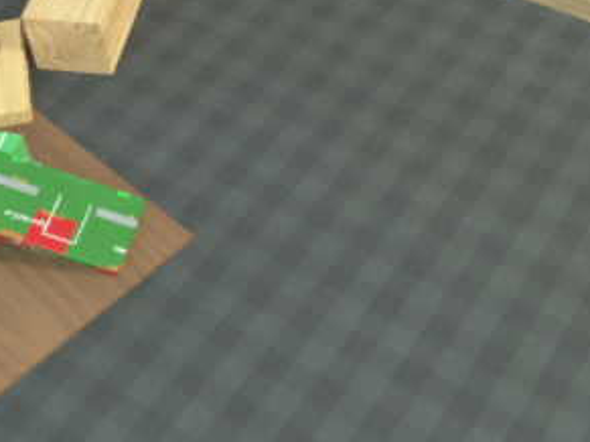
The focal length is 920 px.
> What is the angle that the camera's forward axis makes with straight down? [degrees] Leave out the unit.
38
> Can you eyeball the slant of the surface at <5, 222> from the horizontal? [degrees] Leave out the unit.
16
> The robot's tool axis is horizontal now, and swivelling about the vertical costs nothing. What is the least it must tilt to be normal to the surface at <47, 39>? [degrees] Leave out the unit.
0
